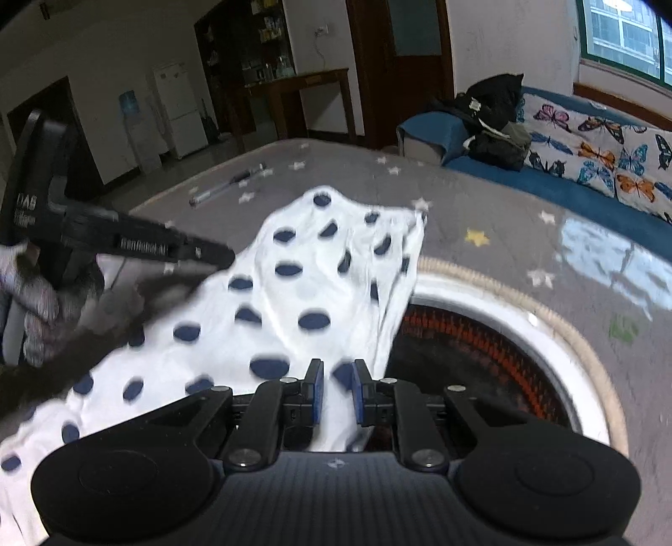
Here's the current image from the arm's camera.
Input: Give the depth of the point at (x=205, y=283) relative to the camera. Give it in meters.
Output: About 0.25 m.
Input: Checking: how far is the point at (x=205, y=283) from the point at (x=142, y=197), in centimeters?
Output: About 353 cm.
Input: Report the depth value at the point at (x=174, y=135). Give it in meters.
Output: About 3.55 m.
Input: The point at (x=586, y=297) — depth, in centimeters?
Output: About 19 cm.
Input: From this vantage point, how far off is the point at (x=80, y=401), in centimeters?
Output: About 16 cm.
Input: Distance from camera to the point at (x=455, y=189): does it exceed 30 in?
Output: No.
